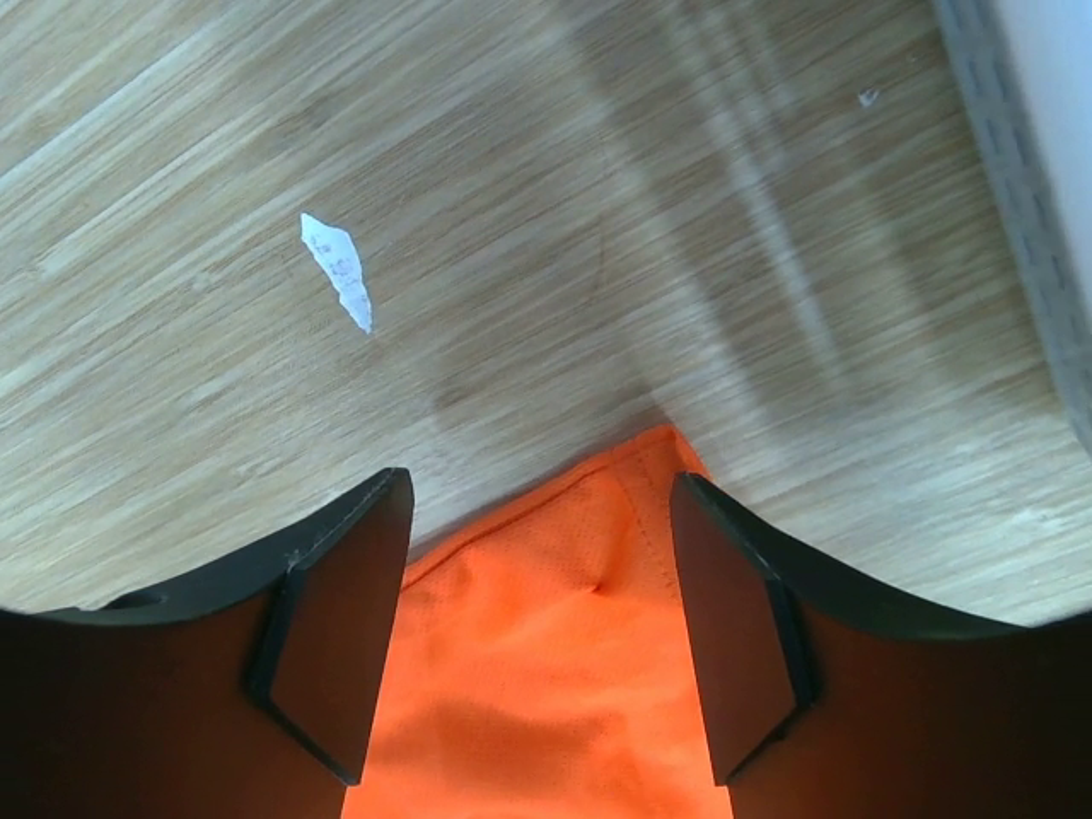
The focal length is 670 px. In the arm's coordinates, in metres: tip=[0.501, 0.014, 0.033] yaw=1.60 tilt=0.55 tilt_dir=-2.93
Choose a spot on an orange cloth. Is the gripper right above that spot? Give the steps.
Orange cloth: pixel (540, 695)
Where the gripper would land: (544, 459)
Error right in the picture ≈ -0.001 m
Error up in the picture ≈ -0.074 m
Picture right, in the arm's axes = (cos(yaw), sin(yaw)) = (cos(1.60), sin(1.60)) = (-0.029, 1.000)
Picture up, in the arm's axes = (-sin(yaw), cos(yaw)) = (-1.000, -0.029)
Move = error right · picture right + error up · picture up = -0.001 · (-0.029, 1.000) + (-0.074) · (-1.000, -0.029) = (0.074, 0.001) m
New position = tip + move = (0.501, 0.014) + (0.074, 0.001) = (0.575, 0.015) m
Length of the move = √(0.074² + 0.001²) = 0.074 m
Lined up (within 0.02 m)? 0.074 ≥ 0.02, so no
